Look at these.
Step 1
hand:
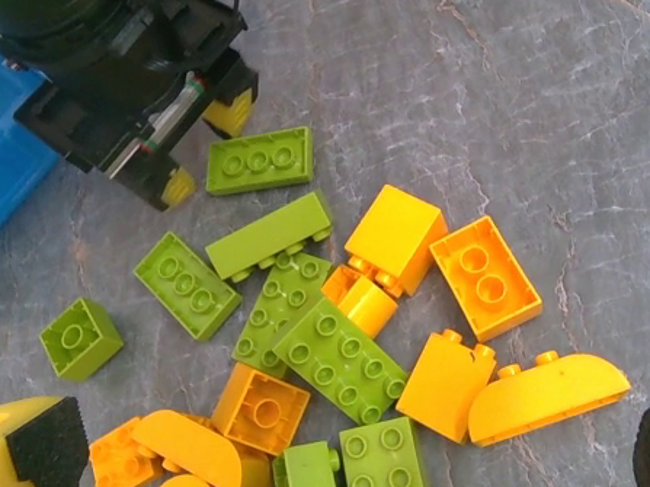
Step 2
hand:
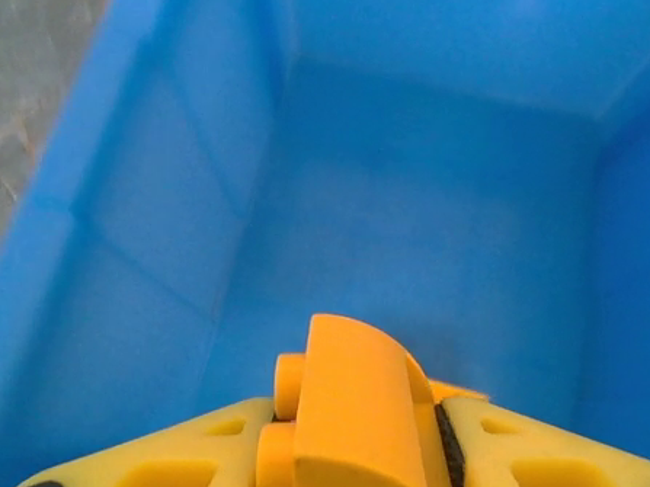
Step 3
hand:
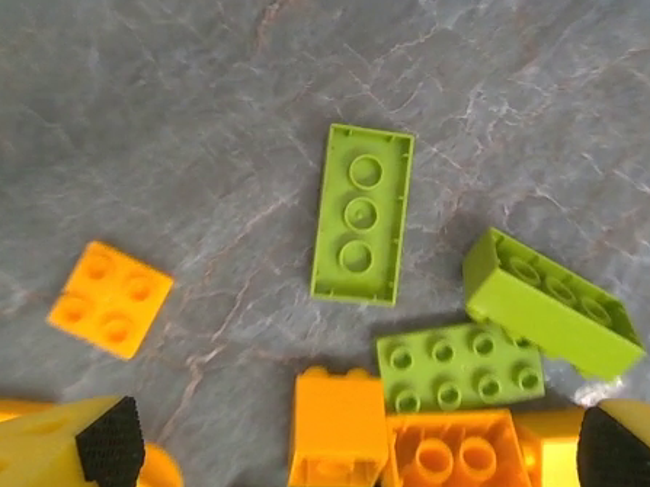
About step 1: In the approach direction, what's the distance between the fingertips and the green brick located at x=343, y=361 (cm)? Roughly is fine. 13
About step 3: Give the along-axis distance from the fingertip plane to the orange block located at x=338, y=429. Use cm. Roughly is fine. 7
